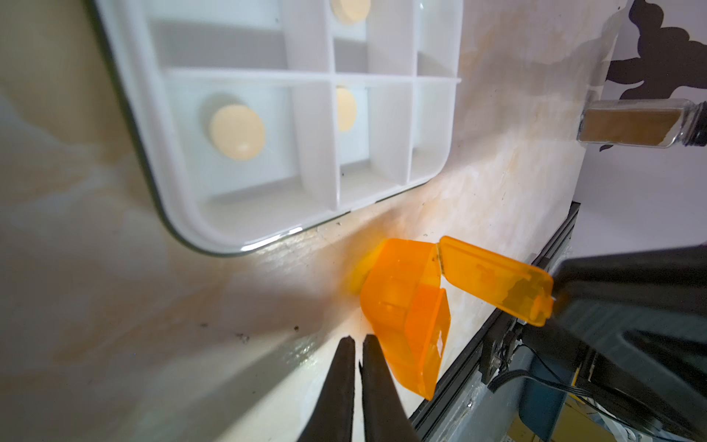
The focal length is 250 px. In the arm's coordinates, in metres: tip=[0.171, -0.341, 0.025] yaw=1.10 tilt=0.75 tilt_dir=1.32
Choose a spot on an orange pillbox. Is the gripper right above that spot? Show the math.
Orange pillbox: at (405, 306)
Where the gripper would land: (333, 334)
Offset right in the image ≈ 0.015 m
Offset up in the image ≈ 0.020 m
Image right, in the arm's axes = (cos(yaw), sin(yaw)) = (cos(1.10), sin(1.10)) = (0.454, 0.891)
Image up, in the arm's axes = (-sin(yaw), cos(yaw)) = (-0.891, 0.454)
Move = offset right · image right + offset up · image up = 0.015 · (0.454, 0.891) + 0.020 · (-0.891, 0.454) = (-0.011, 0.022) m
Goal = tip + move = (0.171, -0.341) + (-0.011, 0.022) = (0.160, -0.319) m
Distance to move = √((-0.011)² + 0.022²) = 0.025 m
Lined up (within 0.02 m)? 0.025 ≥ 0.02, so no
